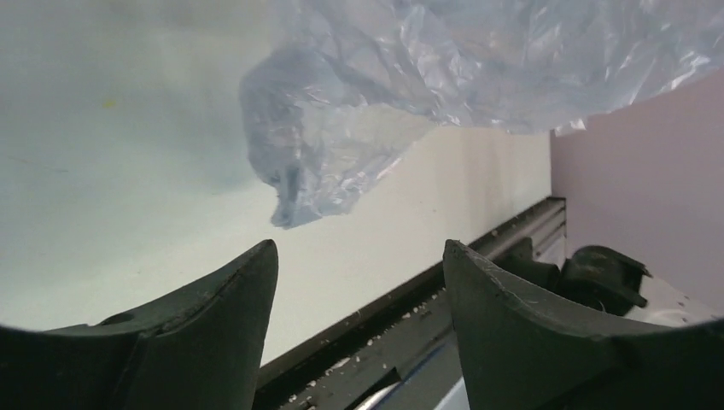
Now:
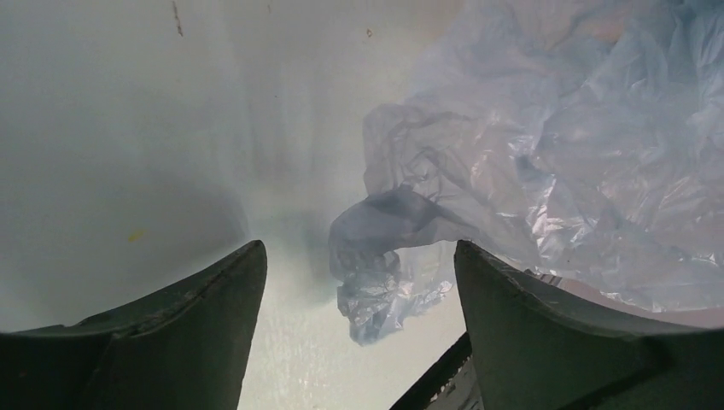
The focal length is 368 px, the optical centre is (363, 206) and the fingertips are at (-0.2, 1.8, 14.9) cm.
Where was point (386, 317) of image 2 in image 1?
[300, 201]
